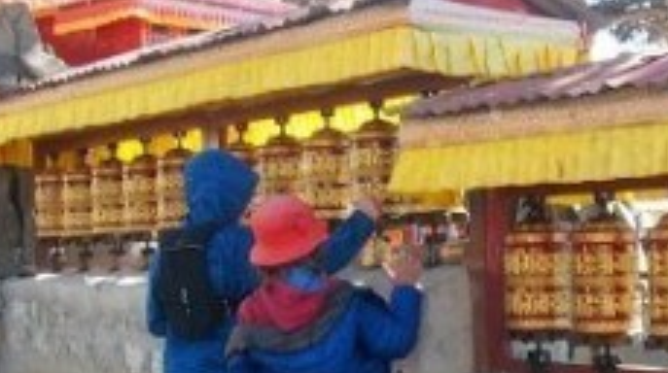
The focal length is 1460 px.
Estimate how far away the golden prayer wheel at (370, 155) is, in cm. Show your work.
Endpoints: (378, 104), (364, 204)
Real size ≈ 36.7 cm
Apparent size = √((378 - 364)² + (204 - 104)²) = 101 px
Depth = focal length · real size / apparent size = 1460 · 36.7 / 101 = 530.5 cm
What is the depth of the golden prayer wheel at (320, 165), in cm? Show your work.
Endpoints: (326, 111), (326, 219)
Real size ≈ 40.5 cm
Apparent size = 219 - 111 = 108 px
Depth = focal length · real size / apparent size = 1460 · 40.5 / 108 = 547.5 cm
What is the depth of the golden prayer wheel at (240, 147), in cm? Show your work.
Endpoints: (240, 122), (254, 167)
Real size ≈ 19.9 cm
Apparent size = √((254 - 240)² + (167 - 122)²) = 47 px
Depth = focal length · real size / apparent size = 1460 · 19.9 / 47 = 618.2 cm
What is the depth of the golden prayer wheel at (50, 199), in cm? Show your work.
Endpoints: (47, 169), (49, 238)
Real size ≈ 38.1 cm
Apparent size = √((49 - 47)² + (238 - 169)²) = 69 px
Depth = focal length · real size / apparent size = 1460 · 38.1 / 69 = 806.2 cm
